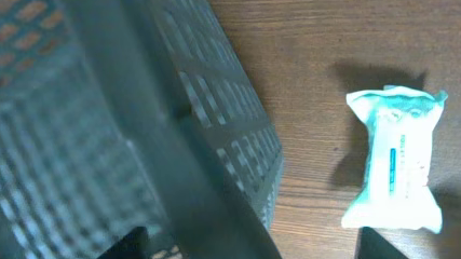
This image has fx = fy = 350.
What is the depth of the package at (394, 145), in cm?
29.8
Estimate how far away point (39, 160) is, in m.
0.381
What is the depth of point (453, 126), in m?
0.308
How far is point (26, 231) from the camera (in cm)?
38.1
